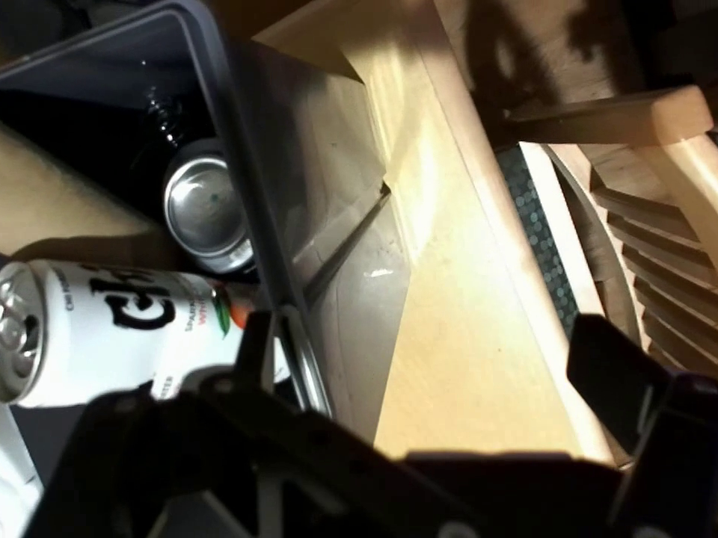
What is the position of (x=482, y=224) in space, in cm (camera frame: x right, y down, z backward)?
(11.7, -4.3, -53.5)

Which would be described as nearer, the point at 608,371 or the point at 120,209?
the point at 608,371

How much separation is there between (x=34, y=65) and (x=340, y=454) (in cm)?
19.6

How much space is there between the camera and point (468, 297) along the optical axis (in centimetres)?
55.7

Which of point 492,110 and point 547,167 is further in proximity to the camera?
point 492,110

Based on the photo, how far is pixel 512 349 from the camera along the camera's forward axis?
561 millimetres

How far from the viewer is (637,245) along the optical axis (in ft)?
2.072

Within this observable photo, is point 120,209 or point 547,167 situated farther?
point 547,167

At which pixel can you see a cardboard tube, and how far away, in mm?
(14, 187), 202 mm

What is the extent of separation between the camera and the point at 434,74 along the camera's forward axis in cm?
50.6

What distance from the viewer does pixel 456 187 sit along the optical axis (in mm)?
530

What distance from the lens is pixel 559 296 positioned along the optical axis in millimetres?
869

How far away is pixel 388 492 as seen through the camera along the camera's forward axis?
3.03 inches

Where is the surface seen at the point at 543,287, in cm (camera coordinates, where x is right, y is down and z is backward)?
(17.8, 1.8, -54.8)

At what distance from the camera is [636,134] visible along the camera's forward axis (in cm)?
42.5

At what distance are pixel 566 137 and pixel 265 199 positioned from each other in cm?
47.1

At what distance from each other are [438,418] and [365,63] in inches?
14.62

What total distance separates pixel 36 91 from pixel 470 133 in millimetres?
381
